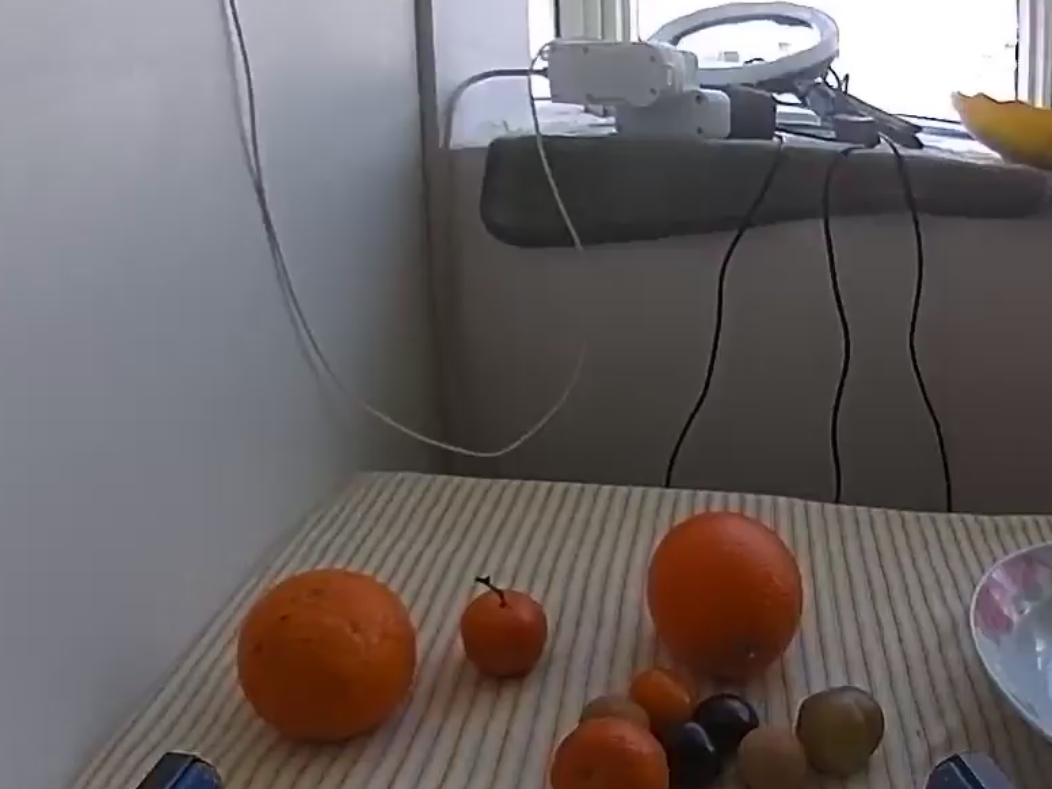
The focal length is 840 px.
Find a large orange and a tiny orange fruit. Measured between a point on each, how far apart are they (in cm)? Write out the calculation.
Large orange: pixel (323, 647), depth ≈ 29.7 cm
Tiny orange fruit: pixel (609, 763), depth ≈ 26.5 cm
Gap in the image plane ≈ 11.0 cm
Depth gap = 29.7 − 26.5 = 3.2 cm
Straight-line distance = √(gap in the image plane² + depth gap²) = √(11.0² + 3.2²) = 11.5 cm
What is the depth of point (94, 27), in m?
0.251
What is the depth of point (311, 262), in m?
0.459
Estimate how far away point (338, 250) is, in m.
0.487
